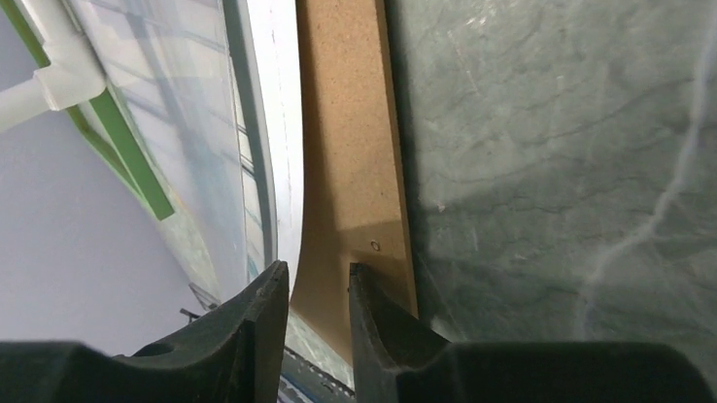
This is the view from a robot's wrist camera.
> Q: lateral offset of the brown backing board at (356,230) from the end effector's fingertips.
1.3 centimeters to the right
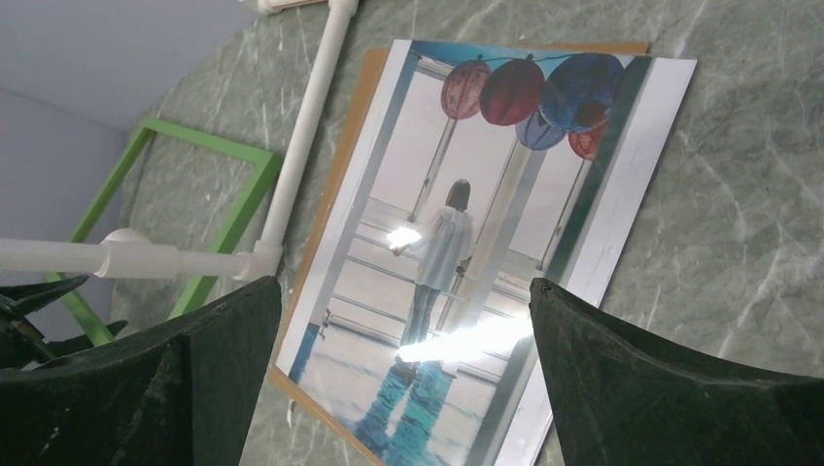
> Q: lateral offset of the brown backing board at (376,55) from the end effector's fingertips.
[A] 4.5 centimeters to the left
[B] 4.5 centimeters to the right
[A]
